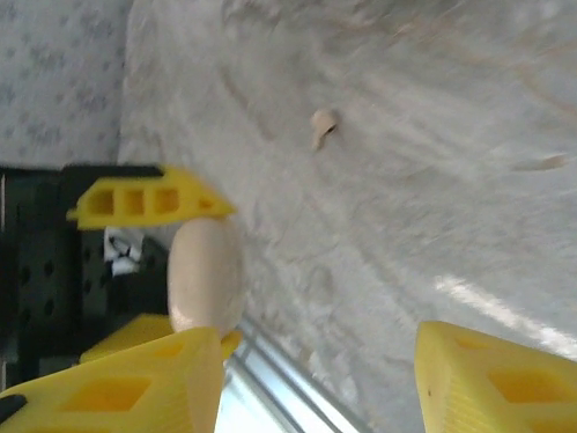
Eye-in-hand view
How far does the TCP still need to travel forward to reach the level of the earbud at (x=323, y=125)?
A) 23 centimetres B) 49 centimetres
A)
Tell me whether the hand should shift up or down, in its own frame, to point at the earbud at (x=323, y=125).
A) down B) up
A)
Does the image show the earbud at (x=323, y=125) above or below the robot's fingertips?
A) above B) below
A)
